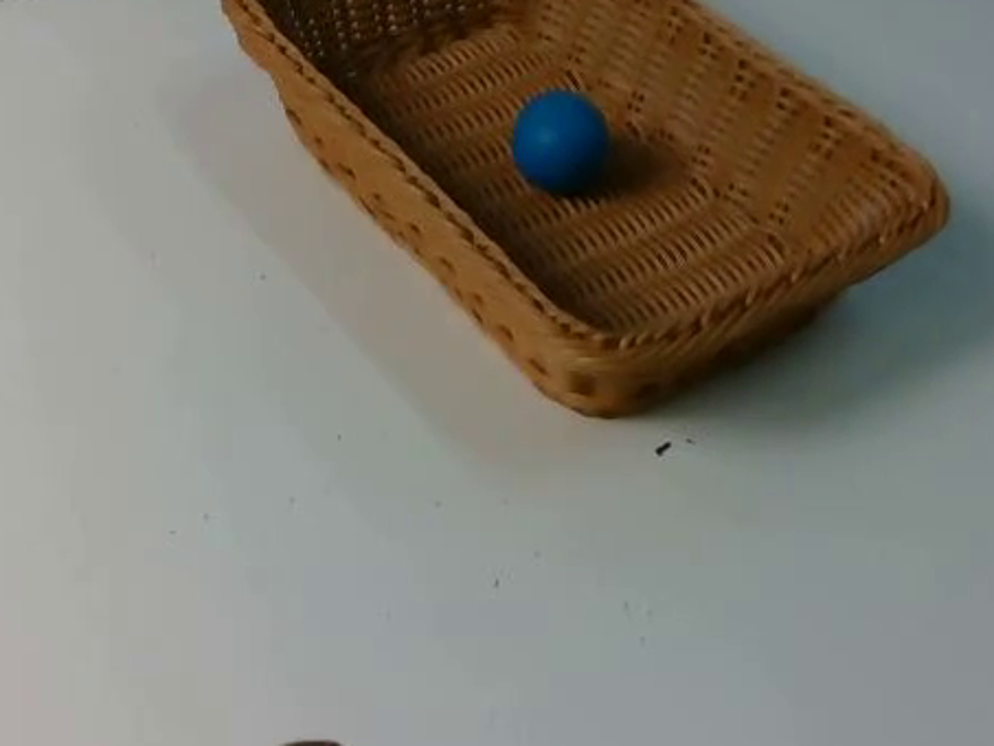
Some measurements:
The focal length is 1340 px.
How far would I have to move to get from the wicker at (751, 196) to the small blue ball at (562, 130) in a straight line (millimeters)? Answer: 94 mm
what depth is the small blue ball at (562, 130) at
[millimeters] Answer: 594 mm
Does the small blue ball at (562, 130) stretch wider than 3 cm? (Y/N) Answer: Y
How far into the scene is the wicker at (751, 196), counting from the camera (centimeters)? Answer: 61.5 cm
